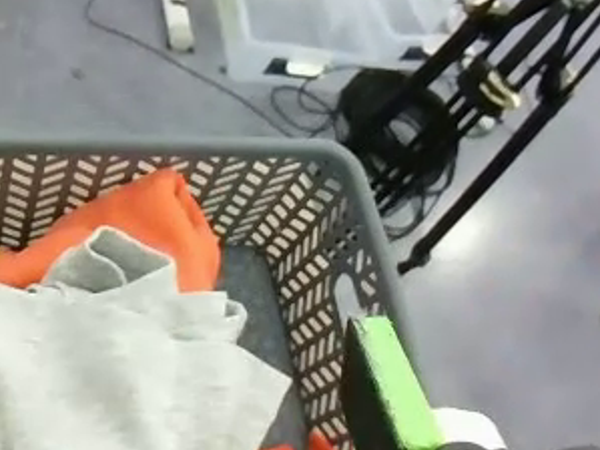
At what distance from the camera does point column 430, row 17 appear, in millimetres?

2186 millimetres

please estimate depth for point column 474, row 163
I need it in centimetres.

206.8 centimetres

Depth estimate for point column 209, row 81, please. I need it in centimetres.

179.6 centimetres

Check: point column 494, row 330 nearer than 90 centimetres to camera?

no

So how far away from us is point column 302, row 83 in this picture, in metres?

1.910 metres

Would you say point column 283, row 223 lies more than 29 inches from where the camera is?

no

